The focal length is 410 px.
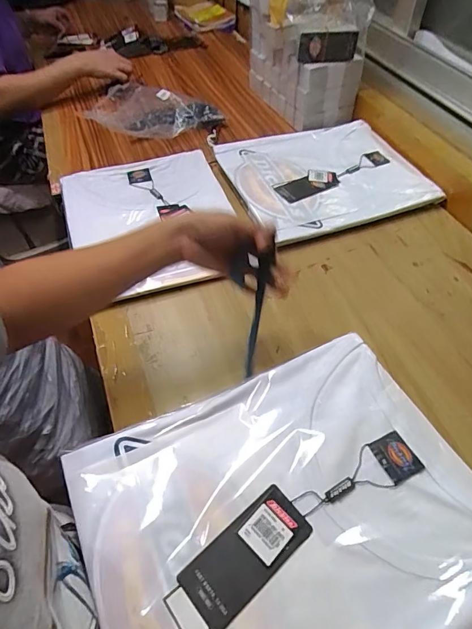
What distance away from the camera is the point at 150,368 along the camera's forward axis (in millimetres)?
513

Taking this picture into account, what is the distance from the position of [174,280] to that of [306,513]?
353 millimetres

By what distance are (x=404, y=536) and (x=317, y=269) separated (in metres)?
0.383

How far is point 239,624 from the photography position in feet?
1.001

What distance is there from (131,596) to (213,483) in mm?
102

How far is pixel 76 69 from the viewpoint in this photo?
3.188 feet

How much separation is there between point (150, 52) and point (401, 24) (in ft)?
2.414

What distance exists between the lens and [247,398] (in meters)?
0.420

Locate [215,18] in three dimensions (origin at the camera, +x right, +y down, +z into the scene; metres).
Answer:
(-0.067, -0.994, 1.387)

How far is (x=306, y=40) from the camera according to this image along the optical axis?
2.514 ft

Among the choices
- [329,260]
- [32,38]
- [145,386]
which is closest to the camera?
[145,386]

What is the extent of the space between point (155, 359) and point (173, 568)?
249mm

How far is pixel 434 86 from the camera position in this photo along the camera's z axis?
2.396ft

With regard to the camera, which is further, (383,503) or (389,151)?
(389,151)

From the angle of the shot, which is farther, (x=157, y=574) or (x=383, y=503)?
(x=383, y=503)

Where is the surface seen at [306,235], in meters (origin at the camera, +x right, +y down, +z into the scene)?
(0.112, -0.125, 0.657)

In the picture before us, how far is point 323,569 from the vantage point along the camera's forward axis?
0.331 m

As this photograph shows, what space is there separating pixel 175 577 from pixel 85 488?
0.336ft

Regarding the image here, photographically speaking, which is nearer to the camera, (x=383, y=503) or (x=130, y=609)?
(x=130, y=609)

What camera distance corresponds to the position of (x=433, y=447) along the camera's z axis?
0.376m

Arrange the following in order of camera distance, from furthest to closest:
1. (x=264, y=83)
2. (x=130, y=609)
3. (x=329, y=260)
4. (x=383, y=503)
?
(x=264, y=83) > (x=329, y=260) > (x=383, y=503) > (x=130, y=609)

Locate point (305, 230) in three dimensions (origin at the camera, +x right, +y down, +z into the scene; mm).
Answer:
(111, -134, 659)

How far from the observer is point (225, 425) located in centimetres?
40.2
